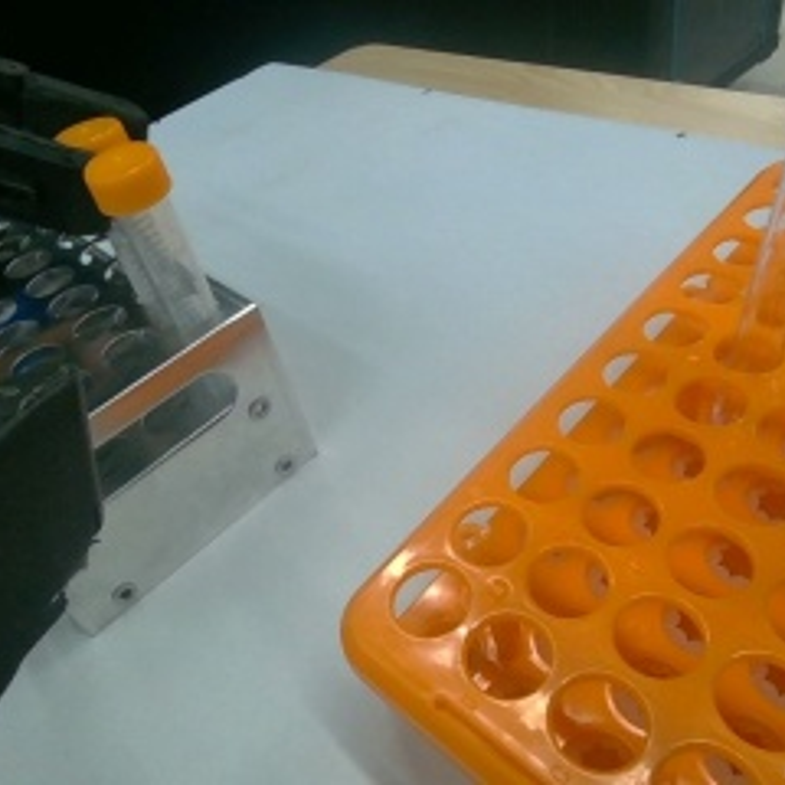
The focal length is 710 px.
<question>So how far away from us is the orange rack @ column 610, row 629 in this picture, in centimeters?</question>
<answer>15.2 cm</answer>
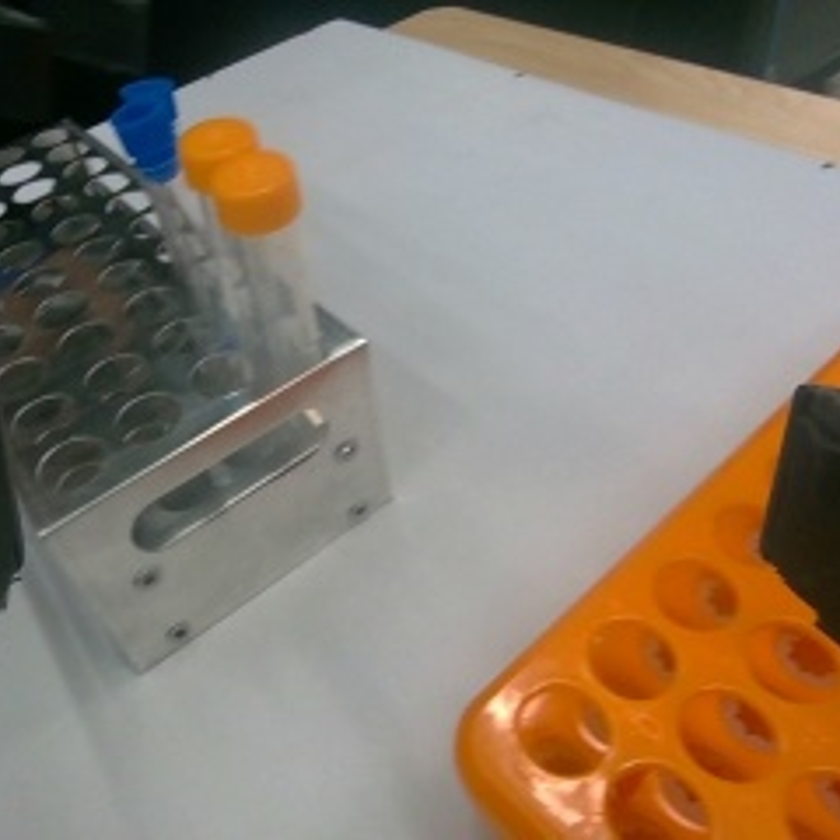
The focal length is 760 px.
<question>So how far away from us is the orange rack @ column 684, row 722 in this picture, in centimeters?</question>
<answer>15.4 cm</answer>
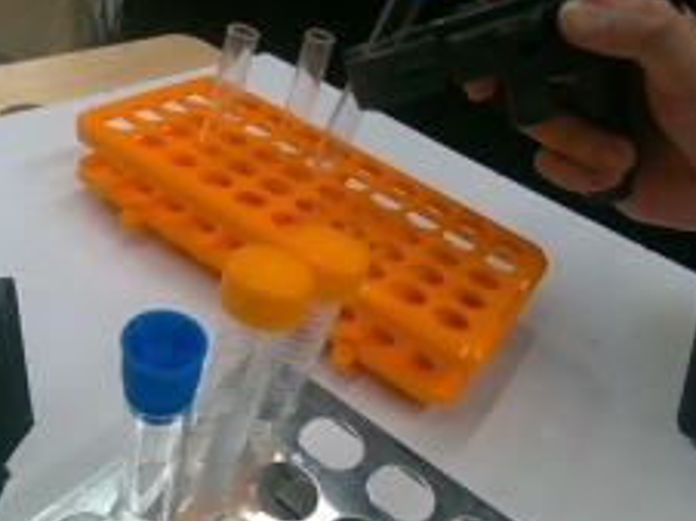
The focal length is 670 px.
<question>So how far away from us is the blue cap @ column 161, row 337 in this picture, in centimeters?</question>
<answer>13.1 cm</answer>
